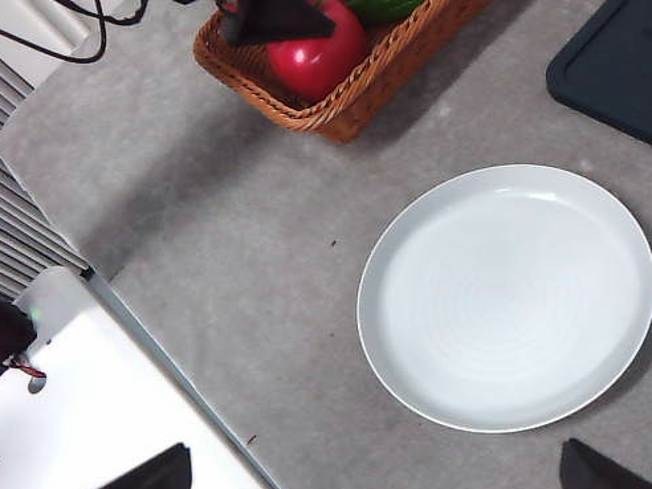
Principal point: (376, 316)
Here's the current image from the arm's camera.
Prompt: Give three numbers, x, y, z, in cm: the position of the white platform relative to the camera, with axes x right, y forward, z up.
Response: (-25.8, 48.3, -10.3)

